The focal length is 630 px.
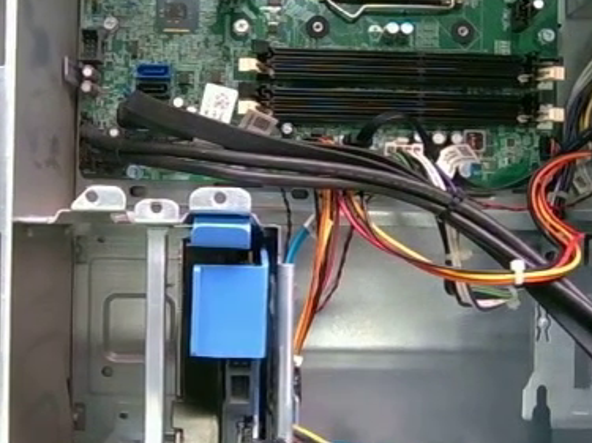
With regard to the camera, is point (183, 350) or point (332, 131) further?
point (332, 131)

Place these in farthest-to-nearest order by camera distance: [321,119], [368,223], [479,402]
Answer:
1. [479,402]
2. [321,119]
3. [368,223]

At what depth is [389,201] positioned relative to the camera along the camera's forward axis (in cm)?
33.6

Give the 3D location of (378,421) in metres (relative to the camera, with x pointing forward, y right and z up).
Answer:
(0.336, 0.043, -0.107)

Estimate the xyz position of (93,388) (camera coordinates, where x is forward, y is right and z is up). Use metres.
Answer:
(0.319, -0.106, -0.088)

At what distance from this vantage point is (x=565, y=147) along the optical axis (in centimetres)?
31.6

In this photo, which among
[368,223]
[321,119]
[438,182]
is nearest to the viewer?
[368,223]

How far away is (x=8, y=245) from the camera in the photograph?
161mm

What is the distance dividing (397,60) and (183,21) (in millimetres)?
110

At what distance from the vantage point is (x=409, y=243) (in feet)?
1.12

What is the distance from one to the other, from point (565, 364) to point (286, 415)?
0.16 meters

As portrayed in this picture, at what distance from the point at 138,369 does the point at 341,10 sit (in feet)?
0.70

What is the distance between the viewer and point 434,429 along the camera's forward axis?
339 mm

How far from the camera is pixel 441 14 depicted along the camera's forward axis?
1.068 feet

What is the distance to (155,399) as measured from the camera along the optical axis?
0.582 feet

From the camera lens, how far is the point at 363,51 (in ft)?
1.04

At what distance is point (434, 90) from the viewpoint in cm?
32.0

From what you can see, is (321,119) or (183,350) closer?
(183,350)

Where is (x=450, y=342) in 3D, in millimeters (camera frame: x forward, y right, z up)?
(342, 83, -65)

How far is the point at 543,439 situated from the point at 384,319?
0.353ft

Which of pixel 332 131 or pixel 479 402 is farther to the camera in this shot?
pixel 479 402

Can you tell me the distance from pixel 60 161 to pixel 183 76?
0.246 feet

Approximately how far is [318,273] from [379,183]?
4.5 centimetres
